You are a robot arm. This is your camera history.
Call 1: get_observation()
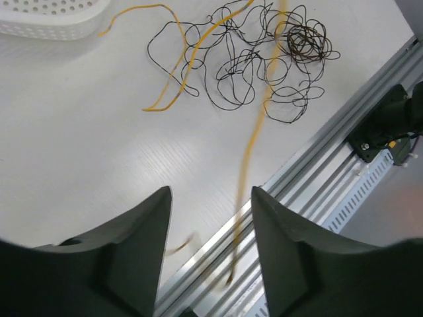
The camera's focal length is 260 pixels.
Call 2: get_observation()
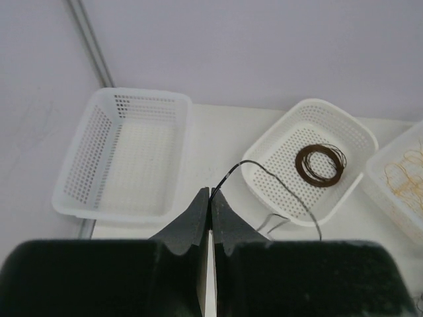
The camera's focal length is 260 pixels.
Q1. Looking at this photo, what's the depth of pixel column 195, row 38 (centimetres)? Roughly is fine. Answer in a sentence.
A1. The distance between the lens and pixel column 195, row 38 is 61 centimetres.

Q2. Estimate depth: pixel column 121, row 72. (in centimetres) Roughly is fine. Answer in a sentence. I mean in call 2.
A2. Along the camera's viewing axis, pixel column 121, row 72 is 72 centimetres out.

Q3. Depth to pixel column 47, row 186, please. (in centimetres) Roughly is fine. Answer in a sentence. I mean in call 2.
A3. Along the camera's viewing axis, pixel column 47, row 186 is 53 centimetres out.

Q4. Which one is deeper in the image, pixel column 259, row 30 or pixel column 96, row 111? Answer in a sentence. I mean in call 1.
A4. For pixel column 96, row 111 versus pixel column 259, row 30, the deeper object is pixel column 259, row 30.

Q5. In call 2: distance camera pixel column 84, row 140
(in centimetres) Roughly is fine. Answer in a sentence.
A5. The image puts pixel column 84, row 140 at a depth of 63 centimetres.

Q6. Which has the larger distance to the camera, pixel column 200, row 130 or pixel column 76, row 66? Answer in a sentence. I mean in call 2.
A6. Of pixel column 200, row 130 and pixel column 76, row 66, the more remote from the camera is pixel column 200, row 130.

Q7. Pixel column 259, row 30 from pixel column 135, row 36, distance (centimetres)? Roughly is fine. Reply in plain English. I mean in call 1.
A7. Straight-line distance, pixel column 259, row 30 to pixel column 135, row 36: 22 centimetres.

